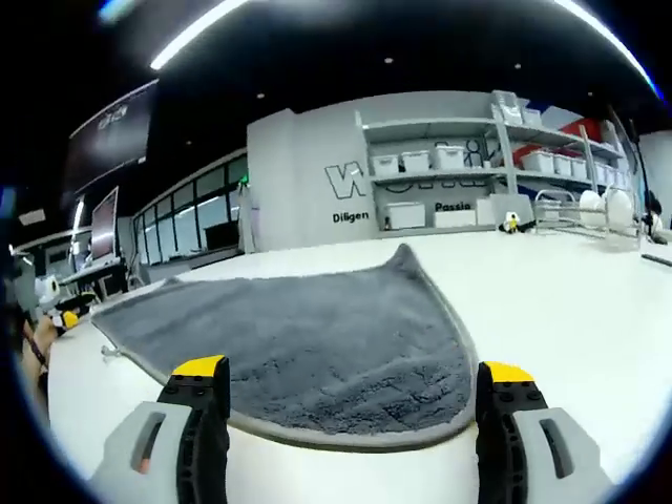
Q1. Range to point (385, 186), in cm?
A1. 260.9 cm

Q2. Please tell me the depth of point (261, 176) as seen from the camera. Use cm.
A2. 271.3 cm

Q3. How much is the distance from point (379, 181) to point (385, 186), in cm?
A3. 46.4 cm

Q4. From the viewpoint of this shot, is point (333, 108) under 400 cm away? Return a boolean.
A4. true

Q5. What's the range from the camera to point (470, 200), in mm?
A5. 2412 mm

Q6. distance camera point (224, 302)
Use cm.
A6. 30.8 cm

